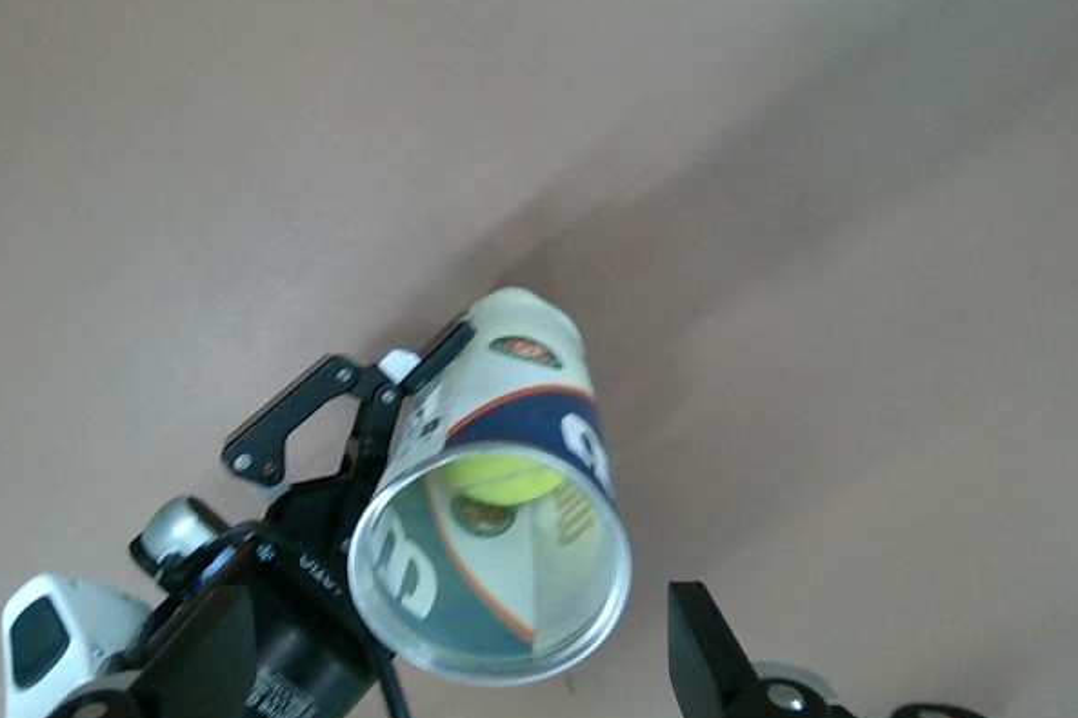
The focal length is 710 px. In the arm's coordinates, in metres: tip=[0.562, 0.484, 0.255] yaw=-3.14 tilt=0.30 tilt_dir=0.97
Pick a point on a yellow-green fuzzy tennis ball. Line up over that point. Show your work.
Yellow-green fuzzy tennis ball: at (499, 477)
Spot straight below the gripper: (561, 288)
Offset right in the picture ≈ -0.005 m
Offset up in the picture ≈ -0.014 m
Picture right, in the arm's axes = (cos(yaw), sin(yaw)) = (cos(-3.14), sin(-3.14)) = (-1.000, -0.002)
Picture up, in the arm's axes = (-sin(yaw), cos(yaw)) = (0.002, -1.000)
Move = offset right · picture right + offset up · picture up = -0.005 · (-1.000, -0.002) + (-0.014) · (0.002, -1.000) = (0.005, 0.014) m
Goal = tip + move = (0.562, 0.484) + (0.005, 0.014) = (0.567, 0.498) m
Length of the move = √(0.005² + 0.014²) = 0.015 m
Lined up to begin with (within 0.02 m)? 0.015 < 0.02, so yes
